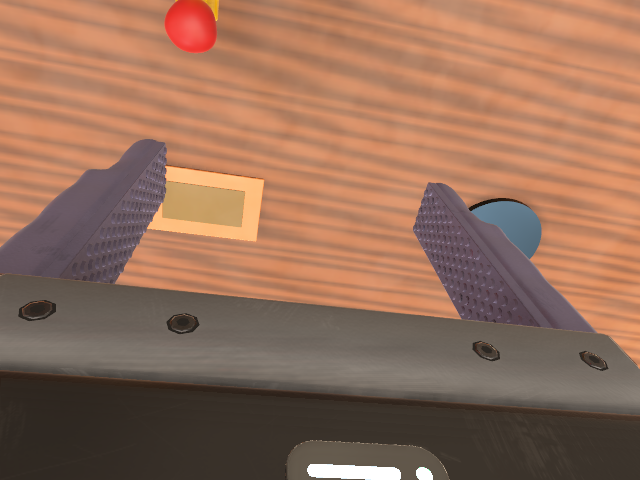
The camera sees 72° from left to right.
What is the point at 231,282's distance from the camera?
0.35 metres

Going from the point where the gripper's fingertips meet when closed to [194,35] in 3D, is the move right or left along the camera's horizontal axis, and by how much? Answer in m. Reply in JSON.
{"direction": "left", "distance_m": 0.043}

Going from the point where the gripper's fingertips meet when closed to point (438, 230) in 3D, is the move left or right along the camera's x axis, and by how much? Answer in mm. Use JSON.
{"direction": "right", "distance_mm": 55}

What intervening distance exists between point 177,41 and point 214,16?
20 millimetres

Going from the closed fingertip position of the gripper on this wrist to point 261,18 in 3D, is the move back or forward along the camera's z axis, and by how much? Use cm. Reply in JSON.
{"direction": "forward", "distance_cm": 6.4}

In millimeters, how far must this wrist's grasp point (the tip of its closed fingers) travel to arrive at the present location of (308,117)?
113

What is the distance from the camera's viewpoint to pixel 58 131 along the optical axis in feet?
0.91

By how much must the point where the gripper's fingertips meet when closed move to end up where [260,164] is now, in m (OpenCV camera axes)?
(-0.031, -0.030, 0.113)

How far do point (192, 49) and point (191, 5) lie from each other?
0.02 metres

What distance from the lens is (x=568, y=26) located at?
0.855ft

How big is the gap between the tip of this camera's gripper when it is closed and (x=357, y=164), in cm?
12.6

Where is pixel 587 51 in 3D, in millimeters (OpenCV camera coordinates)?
(164, -116, 269)

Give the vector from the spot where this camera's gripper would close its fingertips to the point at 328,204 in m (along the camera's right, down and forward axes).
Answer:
(0.015, -0.004, 0.133)

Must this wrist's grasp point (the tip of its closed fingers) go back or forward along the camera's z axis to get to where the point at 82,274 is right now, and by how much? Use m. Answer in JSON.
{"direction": "back", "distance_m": 0.083}

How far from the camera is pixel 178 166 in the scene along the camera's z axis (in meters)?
0.29

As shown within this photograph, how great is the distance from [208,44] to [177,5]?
1.8 centimetres

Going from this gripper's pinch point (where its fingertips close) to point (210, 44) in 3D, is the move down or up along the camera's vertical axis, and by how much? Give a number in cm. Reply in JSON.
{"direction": "up", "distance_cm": 6.2}

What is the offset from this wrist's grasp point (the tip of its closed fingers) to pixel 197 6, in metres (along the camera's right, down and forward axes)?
(-0.041, -0.075, -0.004)

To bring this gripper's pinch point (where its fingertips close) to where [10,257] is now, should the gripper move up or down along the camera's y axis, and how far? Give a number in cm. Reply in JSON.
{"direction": "down", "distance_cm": 2.5}

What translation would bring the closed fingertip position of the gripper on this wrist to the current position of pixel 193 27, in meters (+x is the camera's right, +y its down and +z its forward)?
(-0.043, -0.066, -0.004)
